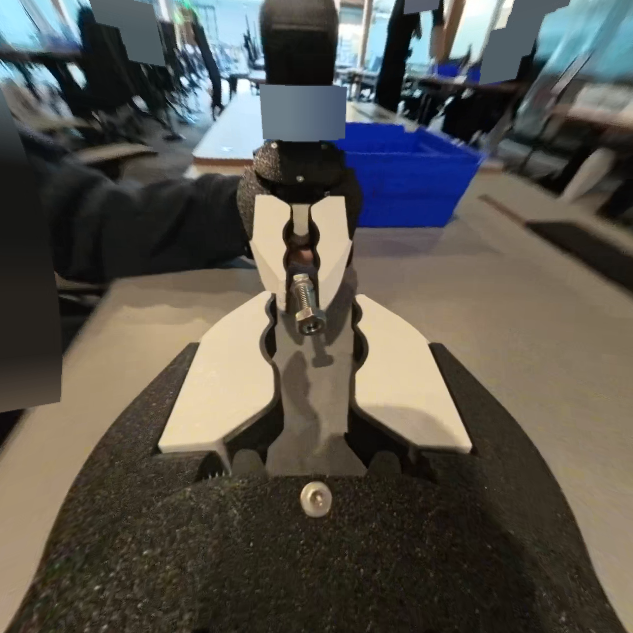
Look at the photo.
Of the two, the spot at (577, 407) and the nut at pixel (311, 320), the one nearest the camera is the nut at pixel (311, 320).
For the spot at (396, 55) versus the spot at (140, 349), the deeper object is the spot at (396, 55).
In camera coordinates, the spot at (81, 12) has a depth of 200.4 centimeters.
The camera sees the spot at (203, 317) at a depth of 25.1 centimeters.
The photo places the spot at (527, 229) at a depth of 43.7 centimeters.
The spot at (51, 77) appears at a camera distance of 276.6 centimeters.
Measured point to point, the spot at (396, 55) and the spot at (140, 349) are 300.3 centimeters apart.
